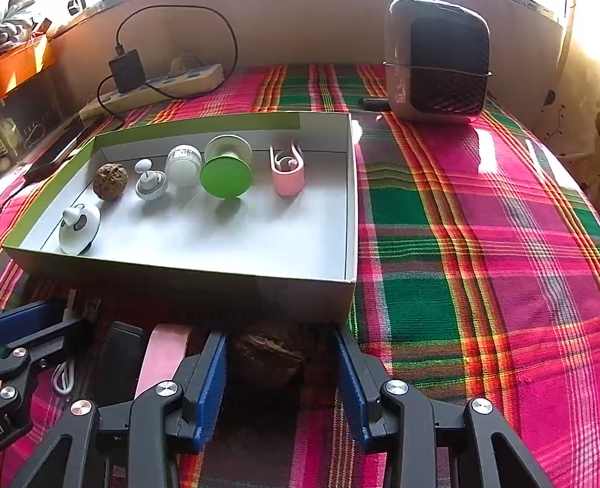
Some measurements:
> The surface at column 350, row 480 and the surface at column 231, row 136: which one is nearer to the camera?
surface at column 350, row 480
> Say whether the surface at column 120, row 334 sits closer to the lens than the surface at column 399, row 126 does. (Y/N)
Y
> Compute the depth of the surface at column 114, row 95 in camera coordinates. [centimeters] Roughly is fine.
38
